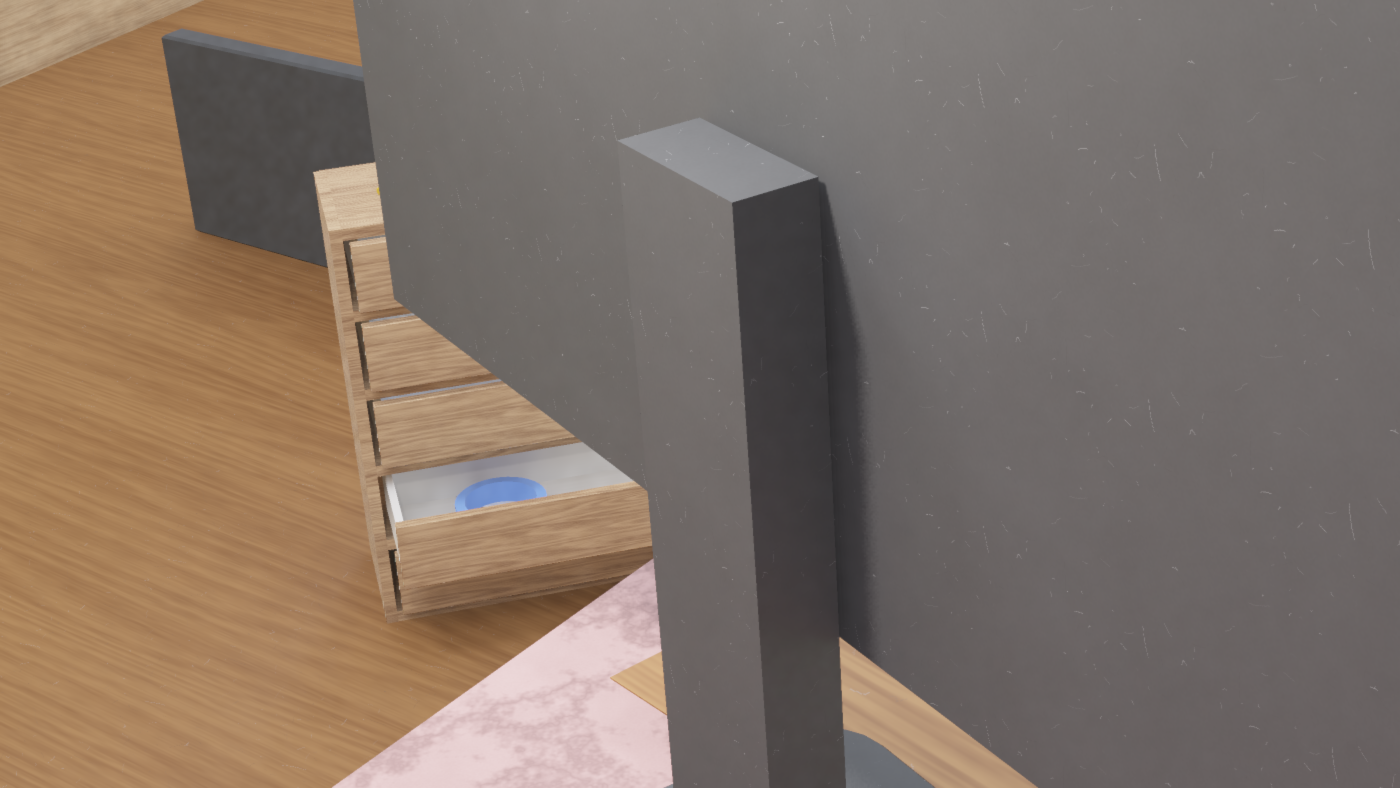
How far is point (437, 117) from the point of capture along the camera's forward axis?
30.08 inches

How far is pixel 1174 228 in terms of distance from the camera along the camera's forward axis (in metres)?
0.459

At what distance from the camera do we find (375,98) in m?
0.807

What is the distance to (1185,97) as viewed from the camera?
17.51 inches

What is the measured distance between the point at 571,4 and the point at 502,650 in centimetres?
180.7

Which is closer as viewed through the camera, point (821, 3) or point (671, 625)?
point (821, 3)

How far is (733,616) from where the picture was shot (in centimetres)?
62.0

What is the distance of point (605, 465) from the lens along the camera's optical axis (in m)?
2.529

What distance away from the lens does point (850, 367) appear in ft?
1.910

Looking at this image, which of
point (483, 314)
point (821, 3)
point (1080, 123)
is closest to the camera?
point (1080, 123)

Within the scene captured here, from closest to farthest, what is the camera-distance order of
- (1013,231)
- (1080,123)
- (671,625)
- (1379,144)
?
(1379,144), (1080,123), (1013,231), (671,625)

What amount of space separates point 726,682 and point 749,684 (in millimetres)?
14

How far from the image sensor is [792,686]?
24.54 inches

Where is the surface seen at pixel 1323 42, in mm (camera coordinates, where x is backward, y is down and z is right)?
(-409, -62, 110)

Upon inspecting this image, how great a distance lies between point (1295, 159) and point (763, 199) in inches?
6.48

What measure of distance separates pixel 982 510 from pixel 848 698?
1.048 feet

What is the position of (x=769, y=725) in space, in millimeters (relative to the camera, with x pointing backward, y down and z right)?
(-624, 89, 19)

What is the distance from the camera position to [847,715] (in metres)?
0.847

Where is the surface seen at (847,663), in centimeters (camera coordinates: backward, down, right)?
(-87.7, 10.2, 5.6)

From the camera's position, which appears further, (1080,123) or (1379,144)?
(1080,123)

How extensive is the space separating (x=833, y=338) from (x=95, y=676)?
1977mm

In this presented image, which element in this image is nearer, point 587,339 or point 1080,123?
point 1080,123

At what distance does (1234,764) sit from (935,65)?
0.164 meters
